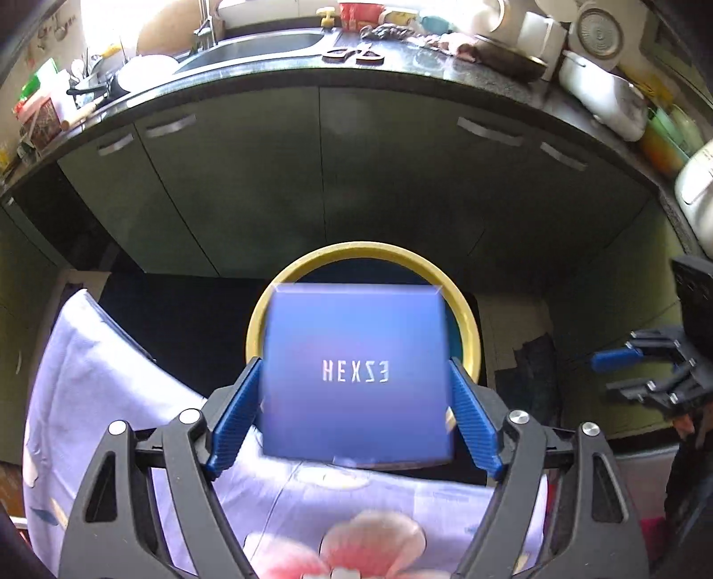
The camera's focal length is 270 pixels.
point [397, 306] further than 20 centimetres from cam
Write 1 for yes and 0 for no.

0

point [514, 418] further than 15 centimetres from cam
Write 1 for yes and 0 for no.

0

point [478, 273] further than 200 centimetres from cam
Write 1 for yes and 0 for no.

0

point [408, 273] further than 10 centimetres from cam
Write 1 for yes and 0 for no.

1

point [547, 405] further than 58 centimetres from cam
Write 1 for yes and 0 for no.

1

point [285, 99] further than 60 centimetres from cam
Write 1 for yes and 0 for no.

0

